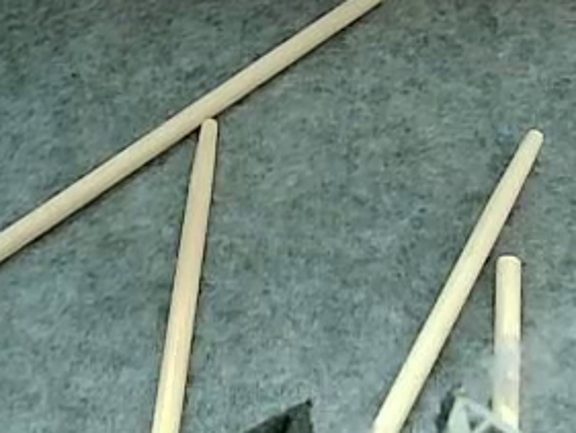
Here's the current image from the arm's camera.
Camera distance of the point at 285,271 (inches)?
It's 8.3 in away.
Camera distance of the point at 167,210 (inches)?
It's 8.6 in away.
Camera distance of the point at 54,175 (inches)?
It's 8.7 in away.
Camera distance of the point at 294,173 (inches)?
It's 8.8 in away.
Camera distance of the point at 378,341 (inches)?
It's 7.9 in away.
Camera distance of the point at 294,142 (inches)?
It's 8.9 in away.
